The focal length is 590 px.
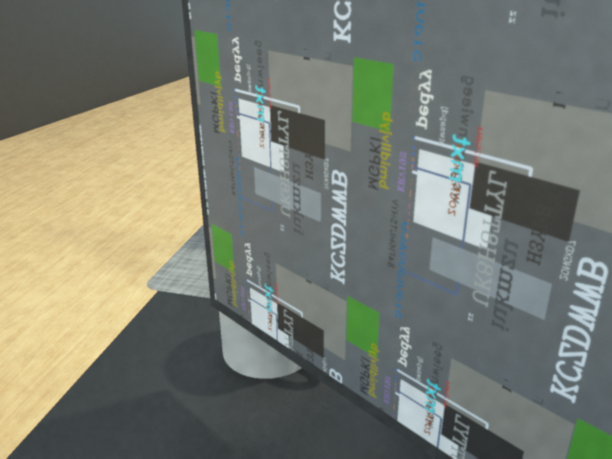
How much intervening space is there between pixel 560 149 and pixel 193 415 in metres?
0.38

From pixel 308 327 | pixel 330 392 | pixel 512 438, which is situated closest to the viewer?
pixel 512 438

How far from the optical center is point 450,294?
305 mm

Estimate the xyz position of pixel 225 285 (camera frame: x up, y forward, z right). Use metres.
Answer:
(-0.045, 0.477, -0.065)

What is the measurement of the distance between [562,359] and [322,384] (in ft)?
0.96

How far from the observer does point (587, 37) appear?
21.8 cm

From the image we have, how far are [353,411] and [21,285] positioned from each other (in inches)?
76.76

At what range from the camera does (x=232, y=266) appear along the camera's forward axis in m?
0.46

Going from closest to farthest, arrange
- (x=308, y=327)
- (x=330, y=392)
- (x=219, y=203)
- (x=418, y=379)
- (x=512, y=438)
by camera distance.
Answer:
(x=512, y=438), (x=418, y=379), (x=308, y=327), (x=219, y=203), (x=330, y=392)

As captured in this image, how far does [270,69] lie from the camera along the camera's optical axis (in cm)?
35.3

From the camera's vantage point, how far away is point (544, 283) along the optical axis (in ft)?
0.86

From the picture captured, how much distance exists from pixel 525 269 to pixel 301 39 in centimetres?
17.1

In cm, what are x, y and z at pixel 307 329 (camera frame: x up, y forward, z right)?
(-7.0, 41.0, 0.1)

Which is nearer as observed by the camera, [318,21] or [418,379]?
[318,21]

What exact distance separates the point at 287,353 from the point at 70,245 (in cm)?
217.8

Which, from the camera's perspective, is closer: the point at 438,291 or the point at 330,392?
the point at 438,291

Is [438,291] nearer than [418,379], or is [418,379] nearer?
[438,291]

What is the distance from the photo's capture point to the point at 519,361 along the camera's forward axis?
28.6 cm

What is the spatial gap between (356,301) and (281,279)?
0.238 feet

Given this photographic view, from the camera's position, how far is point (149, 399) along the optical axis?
516 millimetres

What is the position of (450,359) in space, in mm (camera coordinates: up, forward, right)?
(-71, 320, 79)

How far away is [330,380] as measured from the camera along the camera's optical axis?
1.348 ft

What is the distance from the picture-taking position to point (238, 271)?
1.492ft
